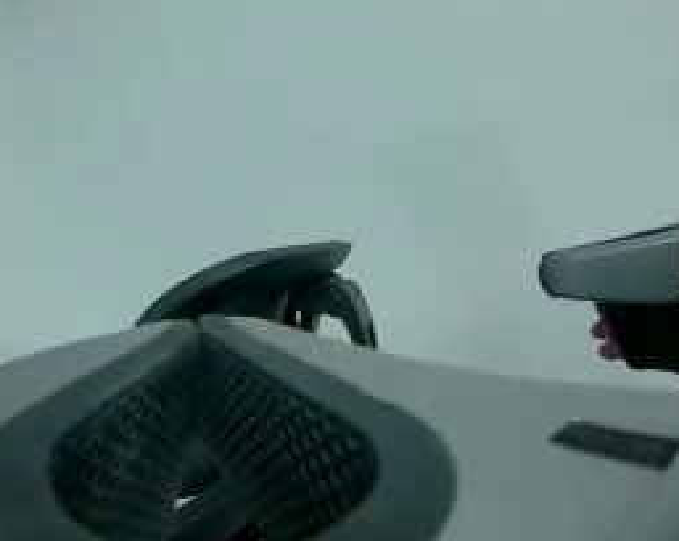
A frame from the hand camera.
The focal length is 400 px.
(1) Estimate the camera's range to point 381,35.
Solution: About 81.5 cm from the camera.
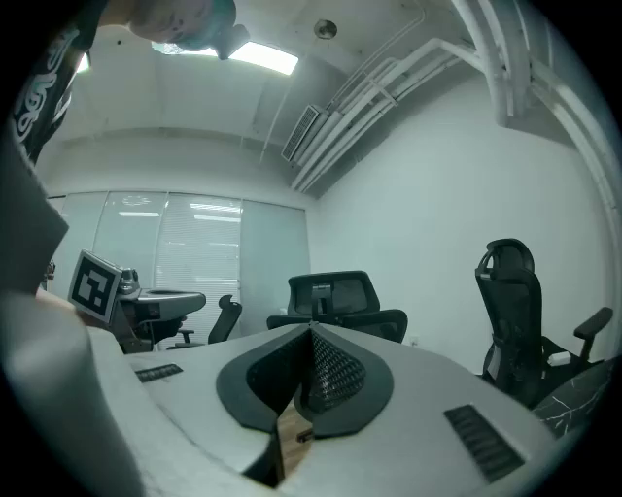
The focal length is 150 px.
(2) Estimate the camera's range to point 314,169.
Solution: About 195.4 cm from the camera.
